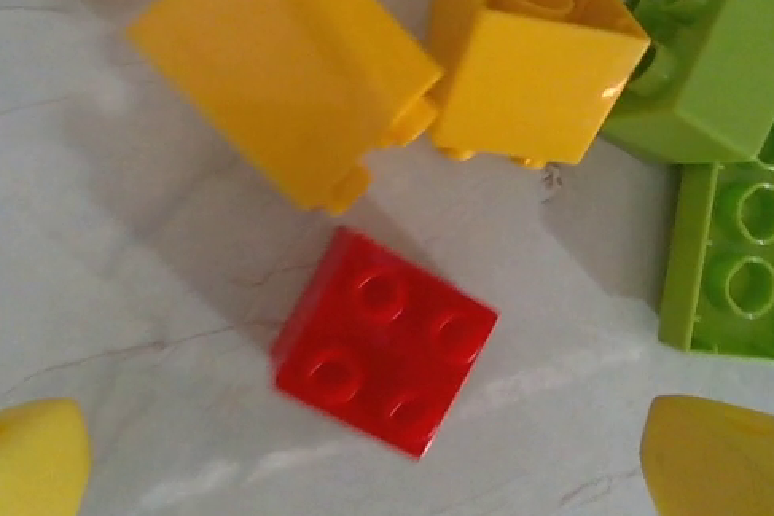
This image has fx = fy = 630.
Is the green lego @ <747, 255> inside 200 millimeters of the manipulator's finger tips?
Yes
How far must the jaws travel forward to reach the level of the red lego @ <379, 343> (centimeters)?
2.0 centimeters
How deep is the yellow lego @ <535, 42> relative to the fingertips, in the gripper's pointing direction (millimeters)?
37 millimeters
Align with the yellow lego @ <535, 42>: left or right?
Right
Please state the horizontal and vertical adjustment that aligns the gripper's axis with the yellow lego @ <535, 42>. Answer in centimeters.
Right 2.9 centimeters / up 5.0 centimeters
